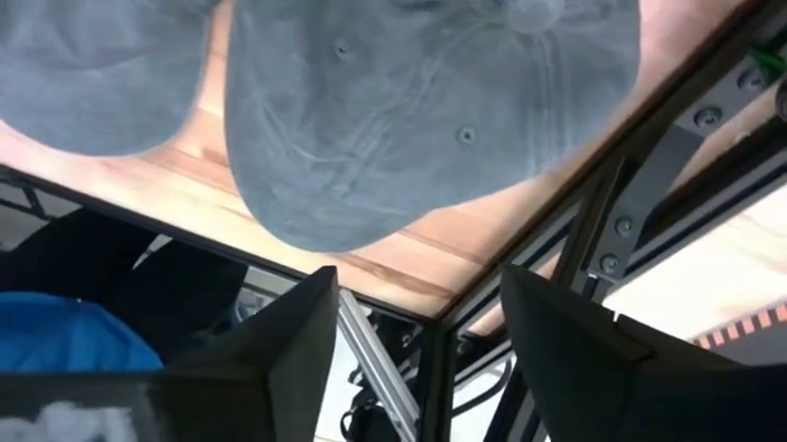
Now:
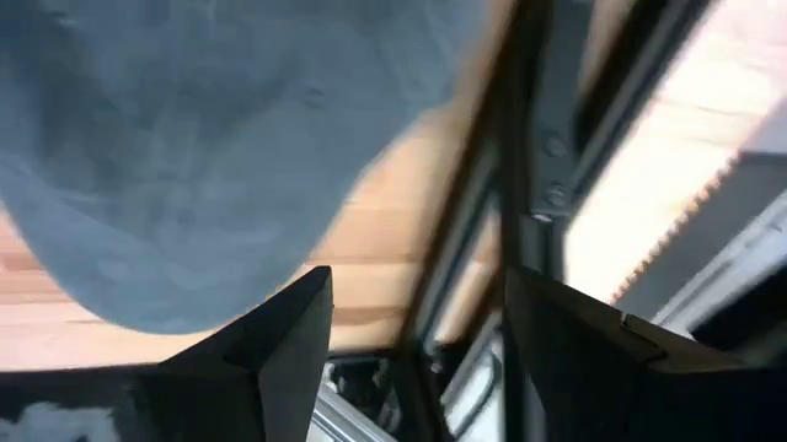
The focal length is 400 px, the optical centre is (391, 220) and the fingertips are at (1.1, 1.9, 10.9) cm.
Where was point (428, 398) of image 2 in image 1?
[446, 370]
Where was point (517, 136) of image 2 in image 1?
[603, 206]
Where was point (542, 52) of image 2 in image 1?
[649, 156]
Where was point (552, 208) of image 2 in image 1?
[602, 272]
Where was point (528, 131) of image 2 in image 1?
[611, 209]
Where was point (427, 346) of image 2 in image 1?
[459, 332]
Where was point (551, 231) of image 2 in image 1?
[595, 288]
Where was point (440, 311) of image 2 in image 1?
[483, 310]
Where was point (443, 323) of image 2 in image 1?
[480, 319]
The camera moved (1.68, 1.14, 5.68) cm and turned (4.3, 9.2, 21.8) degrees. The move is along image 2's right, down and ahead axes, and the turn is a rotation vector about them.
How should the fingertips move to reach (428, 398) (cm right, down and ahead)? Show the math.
In image 1: (446, 370)
Lens distortion: small
Without the rotation = (446, 370) rotated by (-4.3, -9.2, -21.8) degrees = (441, 381)
Parallax in y = 381 - 398 = -17 px
Pixels from centre = 381 - 220 = 161 px
Depth = (focal length * move down - pixels from centre * move ahead) / parallax = (400 * 1.14 - 161 * 5.68) / (-17) = (456 - 914.48) / (-17) = -458.48 / (-17) = 27.0 cm
Right of the camera = (x - centre x) * depth / focal length = (428 - 391) * 27.0 / 400 = 2.5 cm
Down from the camera = (y - centre y) * depth / focal length = (398 - 220) * 27.0 / 400 = 12.0 cm
Offset = (right, down, depth) - fingertips = (2.5, 12.0, 27.0) - (1.1, 1.9, 10.9) = (1.4, 10.1, 16.1) cm
Would closing now pinch that exact spot? no
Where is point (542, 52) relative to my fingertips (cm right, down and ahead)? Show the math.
In image 1: (649, 156)
Lens distortion: small
Without the rotation = (649, 156) rotated by (-4.3, -9.2, -21.8) degrees = (532, 118)
Parallax in y = 118 - 52 = 66 px
Pixels from centre = 118 - 220 = -102 px
Depth = (focal length * move down - pixels from centre * move ahead) / parallax = (400 * 1.14 - (-102) * 5.68) / 66 = (456 - (-579.36)) / 66 = 1035.36 / 66 = 15.7 cm
Right of the camera = (x - centre x) * depth / focal length = (542 - 391) * 15.7 / 400 = 5.9 cm
Down from the camera = (y - centre y) * depth / focal length = (52 - 220) * 15.7 / 400 = -6.6 cm
Offset = (right, down, depth) - fingertips = (5.9, -6.6, 15.7) - (1.1, 1.9, 10.9) = (4.8, -8.5, 4.8) cm
Would closing now pinch that exact spot? no
